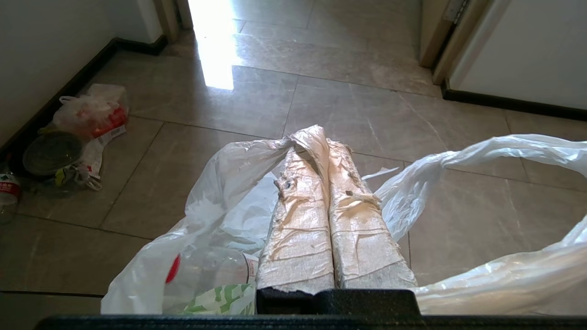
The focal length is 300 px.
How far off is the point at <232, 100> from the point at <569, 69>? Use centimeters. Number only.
118.9
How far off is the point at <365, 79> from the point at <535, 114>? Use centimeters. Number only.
68.1
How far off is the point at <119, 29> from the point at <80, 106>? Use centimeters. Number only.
48.7
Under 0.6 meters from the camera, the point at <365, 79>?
no
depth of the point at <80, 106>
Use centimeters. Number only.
88.6
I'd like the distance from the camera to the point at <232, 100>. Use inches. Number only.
43.2
